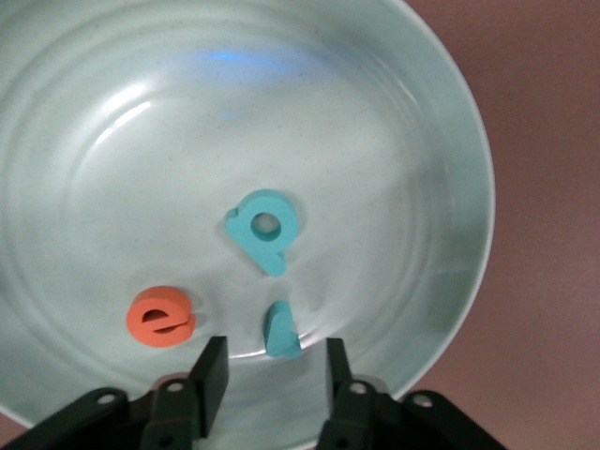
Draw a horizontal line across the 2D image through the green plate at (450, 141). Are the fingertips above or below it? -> below
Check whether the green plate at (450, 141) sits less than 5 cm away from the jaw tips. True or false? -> false
